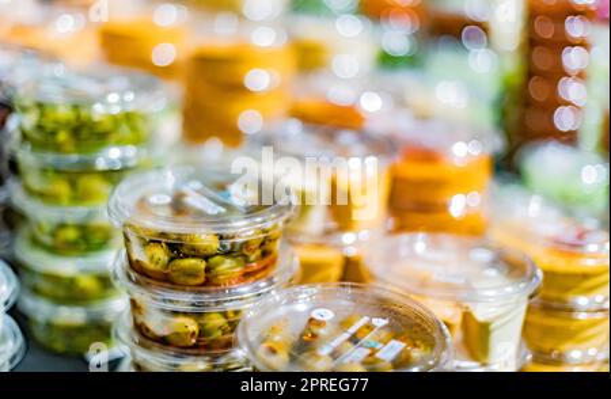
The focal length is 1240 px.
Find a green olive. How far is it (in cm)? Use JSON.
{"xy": [188, 272], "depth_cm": 77.6}
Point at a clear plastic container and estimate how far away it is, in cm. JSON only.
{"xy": [344, 333], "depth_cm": 75.2}
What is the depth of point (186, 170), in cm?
89.7
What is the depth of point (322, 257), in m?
0.893
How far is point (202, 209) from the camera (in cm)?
82.0
